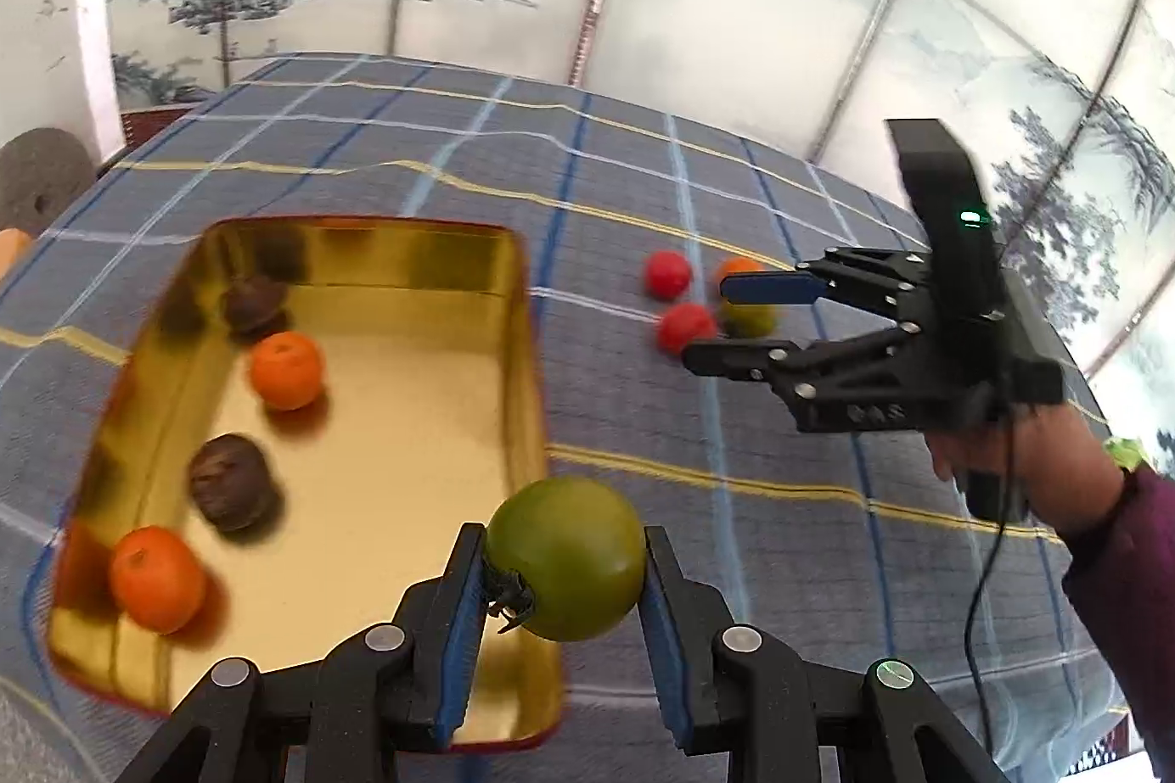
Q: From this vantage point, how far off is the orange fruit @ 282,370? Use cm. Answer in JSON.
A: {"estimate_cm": 20.5}
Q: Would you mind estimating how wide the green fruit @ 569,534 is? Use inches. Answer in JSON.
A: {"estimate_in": 1.1}
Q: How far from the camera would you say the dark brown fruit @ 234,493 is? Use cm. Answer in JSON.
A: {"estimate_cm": 17.1}
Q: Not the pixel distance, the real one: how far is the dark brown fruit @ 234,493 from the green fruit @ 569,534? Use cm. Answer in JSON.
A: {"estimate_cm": 14.7}
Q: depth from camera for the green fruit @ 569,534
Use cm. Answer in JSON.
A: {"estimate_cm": 10.0}
